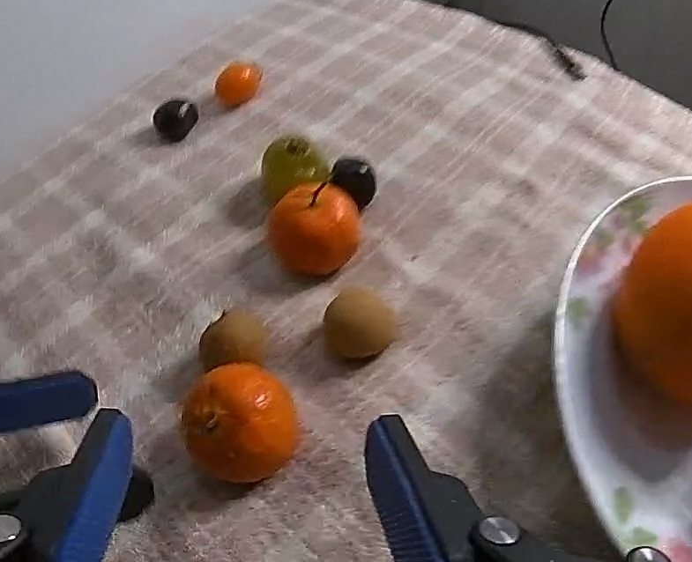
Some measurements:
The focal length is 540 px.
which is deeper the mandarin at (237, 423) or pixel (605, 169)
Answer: pixel (605, 169)
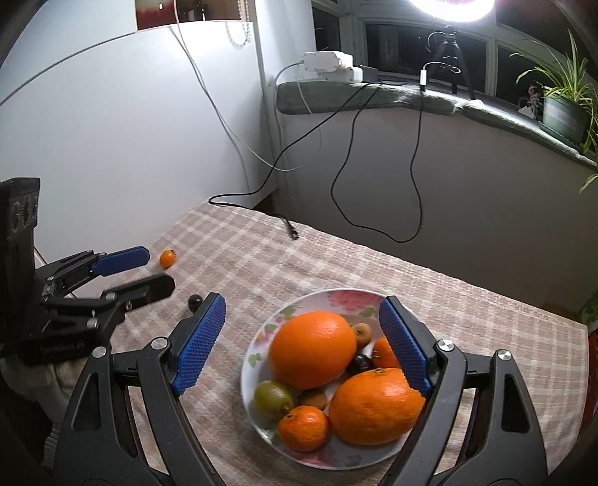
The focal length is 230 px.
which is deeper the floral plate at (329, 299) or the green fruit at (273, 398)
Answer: the floral plate
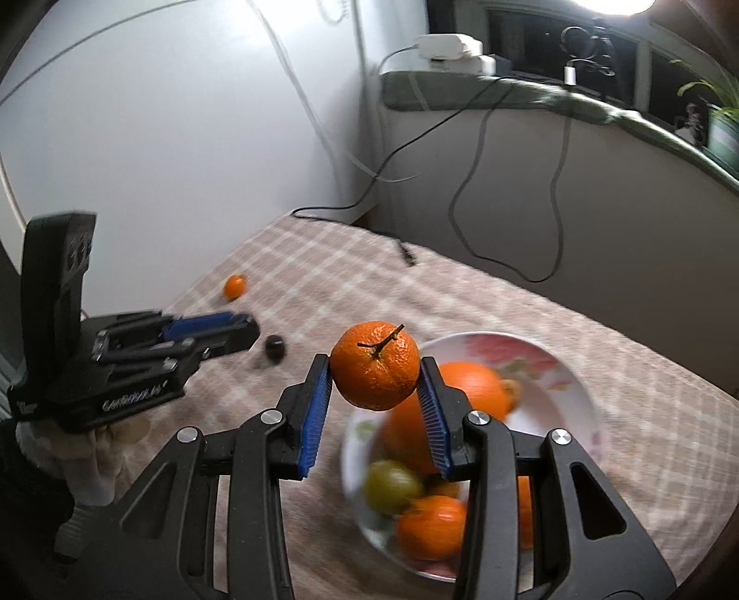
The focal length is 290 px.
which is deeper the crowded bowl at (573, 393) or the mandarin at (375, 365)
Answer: the crowded bowl
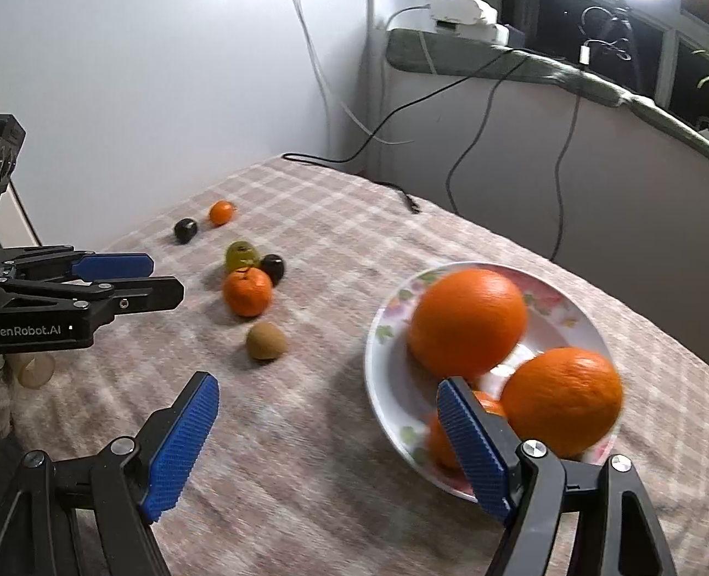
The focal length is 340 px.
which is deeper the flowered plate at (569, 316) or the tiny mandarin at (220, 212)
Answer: the tiny mandarin
